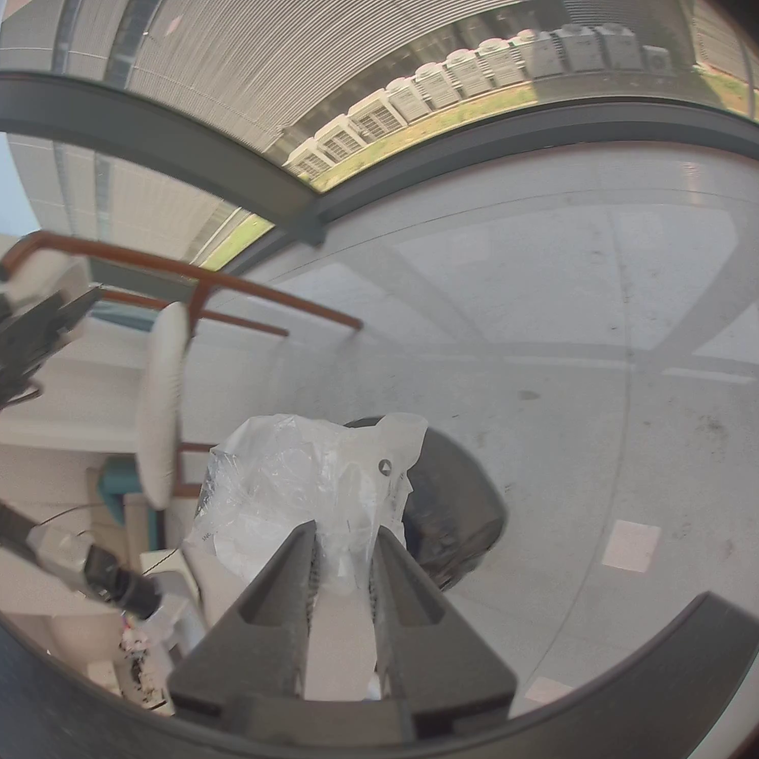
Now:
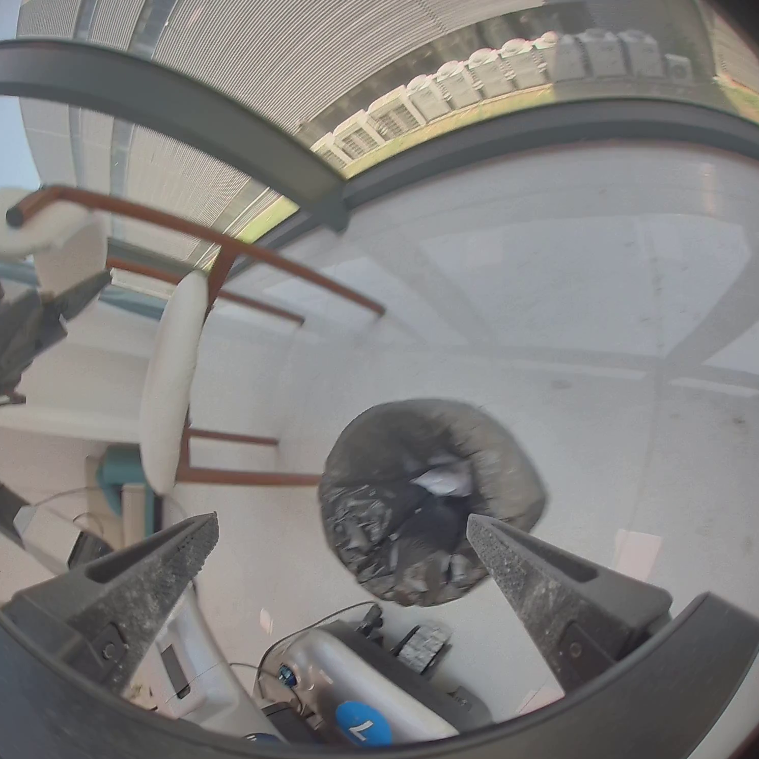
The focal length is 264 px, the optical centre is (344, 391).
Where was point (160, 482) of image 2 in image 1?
[158, 498]
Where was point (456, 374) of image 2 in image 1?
[431, 386]
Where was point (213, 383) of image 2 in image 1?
[205, 395]
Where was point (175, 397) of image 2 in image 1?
[164, 424]
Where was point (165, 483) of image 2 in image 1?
[163, 499]
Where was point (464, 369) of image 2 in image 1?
[438, 380]
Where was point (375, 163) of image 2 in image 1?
[351, 175]
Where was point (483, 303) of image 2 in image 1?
[455, 315]
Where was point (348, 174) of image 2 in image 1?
[324, 187]
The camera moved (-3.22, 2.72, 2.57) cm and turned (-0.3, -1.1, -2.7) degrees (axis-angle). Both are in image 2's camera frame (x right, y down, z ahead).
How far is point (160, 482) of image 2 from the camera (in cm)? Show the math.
Same point in image 1: (158, 498)
Lens distortion: too large to triangulate
Depth by eye ≈ 33.9 cm
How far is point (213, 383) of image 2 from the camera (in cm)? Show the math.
Same point in image 1: (205, 395)
Lens distortion: too large to triangulate
Depth by eye ≈ 146.1 cm
